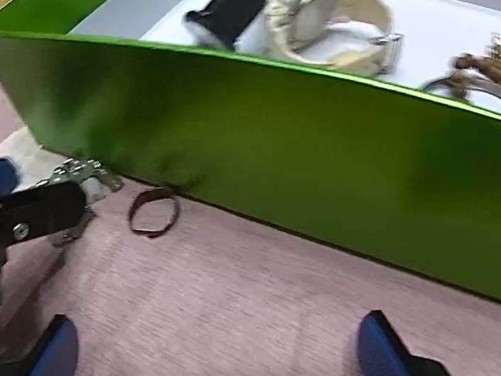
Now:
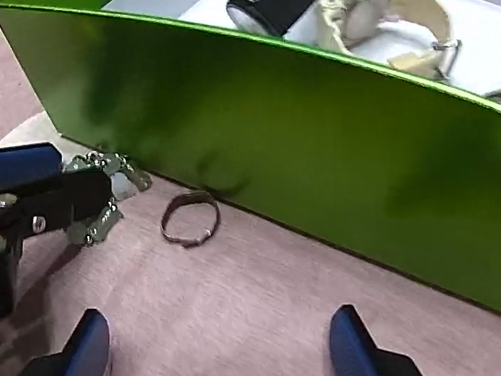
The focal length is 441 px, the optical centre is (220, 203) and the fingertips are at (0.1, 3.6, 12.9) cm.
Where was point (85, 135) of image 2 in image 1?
[63, 146]
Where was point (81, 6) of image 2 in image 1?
[52, 31]
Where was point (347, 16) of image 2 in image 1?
[294, 20]
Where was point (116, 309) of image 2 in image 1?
[89, 294]
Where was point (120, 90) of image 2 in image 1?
[92, 105]
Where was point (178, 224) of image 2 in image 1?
[143, 217]
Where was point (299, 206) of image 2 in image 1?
[249, 196]
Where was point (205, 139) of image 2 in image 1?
[166, 143]
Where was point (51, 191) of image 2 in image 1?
[32, 203]
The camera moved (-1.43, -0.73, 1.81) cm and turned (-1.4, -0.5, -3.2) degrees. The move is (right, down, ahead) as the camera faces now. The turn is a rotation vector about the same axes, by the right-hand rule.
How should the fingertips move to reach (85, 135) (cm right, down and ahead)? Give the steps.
Match in image 1: (63, 146)
Lens distortion: too large to triangulate
Estimated depth ≈ 18.0 cm
Right of the camera ≈ -5.7 cm
Down from the camera ≈ -2.9 cm
Offset = (right, down, depth) - fingertips = (-5.7, -2.9, 18.0) - (0.1, 3.6, 12.9) = (-5.8, -6.5, 5.1) cm
Between the fingers? no
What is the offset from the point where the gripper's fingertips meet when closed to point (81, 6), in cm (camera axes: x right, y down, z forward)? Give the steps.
Match in image 1: (52, 31)
Lens distortion: too large to triangulate
Estimated depth ≈ 17.7 cm
Right of the camera ≈ -6.3 cm
Down from the camera ≈ -8.8 cm
Offset = (right, down, depth) - fingertips = (-6.3, -8.8, 17.7) - (0.1, 3.6, 12.9) = (-6.4, -12.4, 4.8) cm
Between the fingers? no
